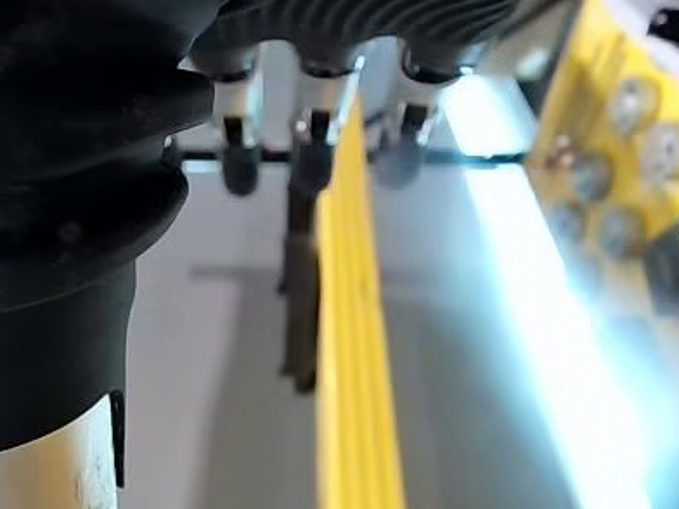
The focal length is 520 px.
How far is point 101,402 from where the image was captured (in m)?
0.078

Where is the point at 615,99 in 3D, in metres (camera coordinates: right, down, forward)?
(0.387, -0.223, 0.827)

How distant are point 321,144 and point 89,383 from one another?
0.400 feet

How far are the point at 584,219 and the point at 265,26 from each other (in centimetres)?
88.0

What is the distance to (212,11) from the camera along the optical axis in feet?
0.210

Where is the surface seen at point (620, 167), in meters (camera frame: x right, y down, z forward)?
(0.387, -0.124, 0.817)

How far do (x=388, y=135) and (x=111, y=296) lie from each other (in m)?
0.122

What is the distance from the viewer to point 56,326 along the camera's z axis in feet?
0.209

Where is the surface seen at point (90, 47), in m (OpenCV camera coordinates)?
(-0.026, -0.022, 0.051)

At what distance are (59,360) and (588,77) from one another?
97.1 centimetres

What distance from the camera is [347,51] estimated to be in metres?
0.127

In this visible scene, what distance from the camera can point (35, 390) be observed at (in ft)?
0.217

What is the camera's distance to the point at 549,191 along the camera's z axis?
0.986 m

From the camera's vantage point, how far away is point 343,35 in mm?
111

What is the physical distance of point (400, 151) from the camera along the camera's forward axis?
0.177 meters

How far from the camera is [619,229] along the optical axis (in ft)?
2.678

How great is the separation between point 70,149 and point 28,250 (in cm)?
1.3
